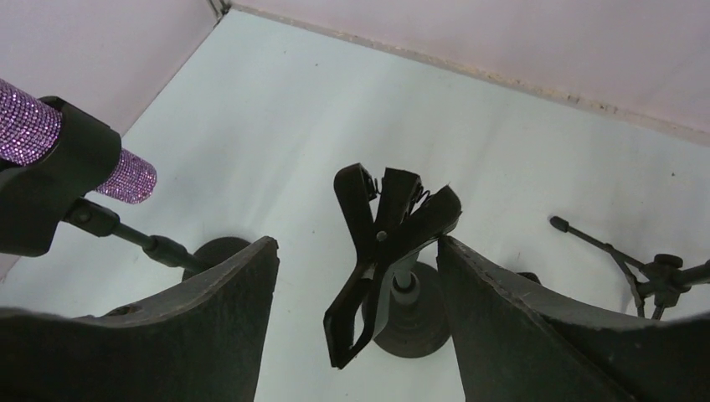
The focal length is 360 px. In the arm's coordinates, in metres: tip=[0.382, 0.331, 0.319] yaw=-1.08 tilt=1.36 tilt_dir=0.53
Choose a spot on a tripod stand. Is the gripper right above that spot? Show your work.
Tripod stand: at (671, 280)
Where the gripper would land: (356, 243)
Error right in the image: about 0.259 m
Error up in the image: about 0.033 m (measured parallel to the ground, though from here the point appears below the landing spot)
Image right, in the arm's axes = (cos(yaw), sin(yaw)) = (cos(-1.08), sin(-1.08)) = (0.471, -0.882)
Image up, in the arm's axes = (-sin(yaw), cos(yaw)) = (0.882, 0.471)
Move = error right * image right + error up * image up = 0.259 * (0.471, -0.882) + 0.033 * (0.882, 0.471) = (0.151, -0.213) m
New position = tip + move = (0.382, 0.331) + (0.151, -0.213) = (0.533, 0.118) m
Length of the move = sqrt(0.151^2 + (-0.213)^2) = 0.261 m
Lined up (within 0.02 m)? 0.261 >= 0.02, so no
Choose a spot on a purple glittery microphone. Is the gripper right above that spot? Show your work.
Purple glittery microphone: at (30, 121)
Where the gripper would land: (356, 243)
Error right in the image: about -0.180 m
Error up in the image: about 0.076 m
Image right, in the arm's axes = (cos(yaw), sin(yaw)) = (cos(-1.08), sin(-1.08)) = (0.471, -0.882)
Image up, in the arm's axes = (-sin(yaw), cos(yaw)) = (0.882, 0.471)
Move = error right * image right + error up * image up = -0.180 * (0.471, -0.882) + 0.076 * (0.882, 0.471) = (-0.018, 0.195) m
New position = tip + move = (0.382, 0.331) + (-0.018, 0.195) = (0.364, 0.526) m
Length of the move = sqrt((-0.018)^2 + 0.195^2) = 0.196 m
Lined up (within 0.02 m)? 0.196 >= 0.02, so no
